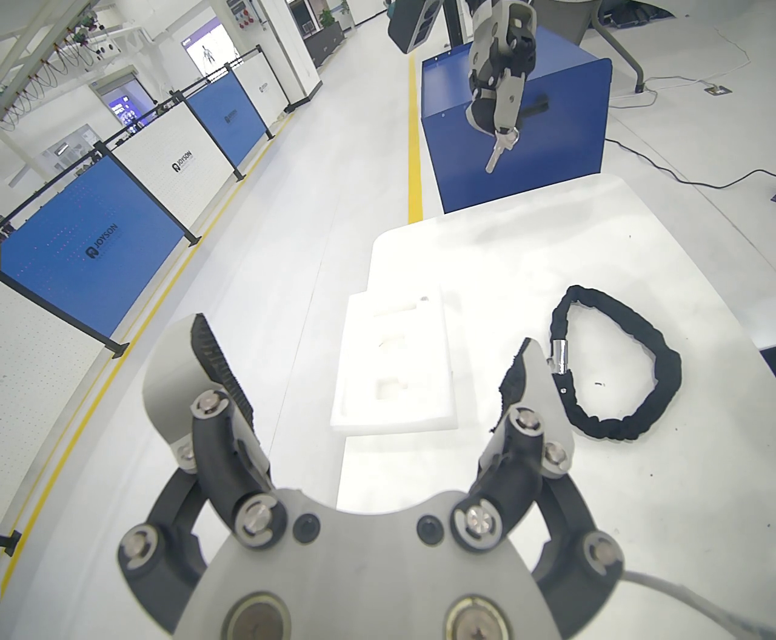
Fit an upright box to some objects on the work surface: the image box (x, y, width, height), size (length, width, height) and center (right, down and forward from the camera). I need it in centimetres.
- white foam tray: [330, 287, 127, 148]; [29.3, 19.6, 4.2]; [1.1, 6.0, 53.3] cm

